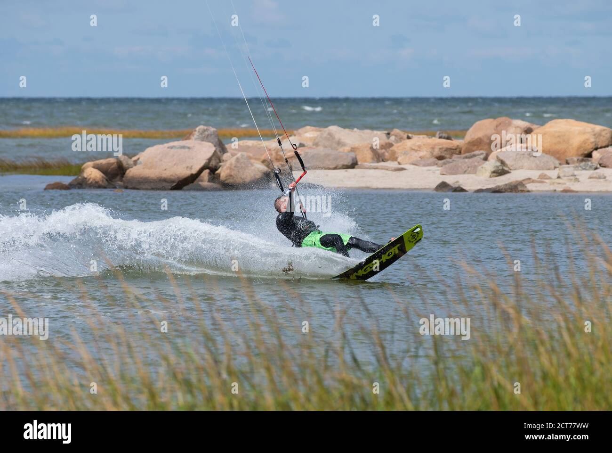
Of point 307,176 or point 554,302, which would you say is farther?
point 307,176

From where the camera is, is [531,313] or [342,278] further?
[342,278]

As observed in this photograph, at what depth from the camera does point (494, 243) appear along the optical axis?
17453mm

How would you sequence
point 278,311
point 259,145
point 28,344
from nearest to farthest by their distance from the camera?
point 28,344
point 278,311
point 259,145

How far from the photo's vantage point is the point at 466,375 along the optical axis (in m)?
7.30

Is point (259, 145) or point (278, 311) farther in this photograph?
point (259, 145)

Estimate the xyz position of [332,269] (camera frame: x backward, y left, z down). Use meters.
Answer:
(-13.69, -0.44, 0.71)

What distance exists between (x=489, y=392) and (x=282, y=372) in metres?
1.85

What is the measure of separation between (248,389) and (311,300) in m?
4.55

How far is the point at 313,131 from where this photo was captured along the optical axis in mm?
49406

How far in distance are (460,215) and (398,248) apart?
9730 mm

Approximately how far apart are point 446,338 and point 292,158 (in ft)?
82.8

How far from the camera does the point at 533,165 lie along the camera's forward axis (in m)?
31.9

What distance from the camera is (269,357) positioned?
342 inches

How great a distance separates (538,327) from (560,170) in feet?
78.3

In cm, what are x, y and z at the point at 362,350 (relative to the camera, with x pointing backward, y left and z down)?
(-917, -62, 136)

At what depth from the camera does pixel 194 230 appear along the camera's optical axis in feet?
48.6

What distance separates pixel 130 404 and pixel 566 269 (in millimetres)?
9367

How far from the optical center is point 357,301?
1190 centimetres

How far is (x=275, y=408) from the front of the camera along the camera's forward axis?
6410mm

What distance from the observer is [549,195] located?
2764cm

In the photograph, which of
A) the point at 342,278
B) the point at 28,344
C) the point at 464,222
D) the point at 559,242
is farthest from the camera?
the point at 464,222

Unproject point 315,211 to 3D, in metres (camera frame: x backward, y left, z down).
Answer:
(-21.58, -0.25, -0.39)
